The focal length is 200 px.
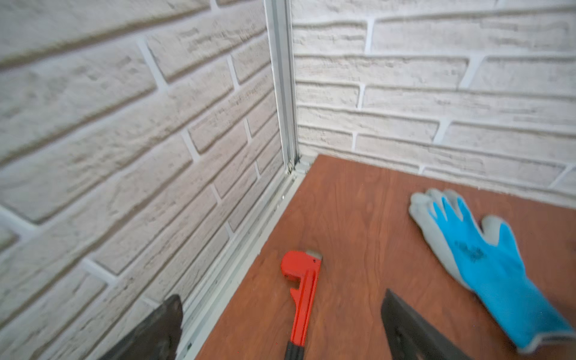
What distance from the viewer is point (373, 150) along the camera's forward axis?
45.1 cm

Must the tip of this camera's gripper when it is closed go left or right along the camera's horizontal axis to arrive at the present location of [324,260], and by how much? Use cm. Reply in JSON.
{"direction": "right", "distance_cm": 6.7}

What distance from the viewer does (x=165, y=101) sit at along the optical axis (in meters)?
0.217

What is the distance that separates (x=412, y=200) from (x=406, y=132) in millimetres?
128

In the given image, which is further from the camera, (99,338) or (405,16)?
(405,16)

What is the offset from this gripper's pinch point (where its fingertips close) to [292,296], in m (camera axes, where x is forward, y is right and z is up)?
(0.188, 0.013, -0.093)

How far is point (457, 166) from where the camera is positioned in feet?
1.302

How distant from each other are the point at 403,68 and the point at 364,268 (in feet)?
1.012

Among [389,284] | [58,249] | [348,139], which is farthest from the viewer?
[348,139]

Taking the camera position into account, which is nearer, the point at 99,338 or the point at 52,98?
the point at 52,98

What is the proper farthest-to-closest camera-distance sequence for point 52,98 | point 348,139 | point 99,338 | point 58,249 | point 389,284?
point 348,139, point 389,284, point 99,338, point 58,249, point 52,98

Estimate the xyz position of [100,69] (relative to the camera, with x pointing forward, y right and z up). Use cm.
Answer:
(16.5, -14.9, 9.0)

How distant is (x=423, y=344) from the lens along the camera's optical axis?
0.217 ft

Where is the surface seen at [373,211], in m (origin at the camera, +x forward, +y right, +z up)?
(0.380, 0.169, -0.044)

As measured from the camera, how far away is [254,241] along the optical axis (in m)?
0.385

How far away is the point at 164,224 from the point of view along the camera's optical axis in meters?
0.251

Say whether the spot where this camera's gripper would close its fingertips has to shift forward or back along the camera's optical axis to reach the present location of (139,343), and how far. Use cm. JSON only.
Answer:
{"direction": "back", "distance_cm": 2.7}

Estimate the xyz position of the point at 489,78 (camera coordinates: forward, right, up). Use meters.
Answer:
(0.296, 0.301, 0.148)

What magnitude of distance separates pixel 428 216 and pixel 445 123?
0.161m

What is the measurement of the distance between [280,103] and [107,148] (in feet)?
1.075

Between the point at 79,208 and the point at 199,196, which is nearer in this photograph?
the point at 79,208

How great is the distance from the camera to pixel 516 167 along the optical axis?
356 mm

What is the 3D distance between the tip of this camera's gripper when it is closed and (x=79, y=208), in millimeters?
194

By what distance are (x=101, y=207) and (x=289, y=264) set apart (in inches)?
9.19

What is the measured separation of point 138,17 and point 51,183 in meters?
0.149

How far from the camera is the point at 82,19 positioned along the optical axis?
5.91 inches

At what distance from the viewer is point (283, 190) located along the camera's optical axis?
0.480 m
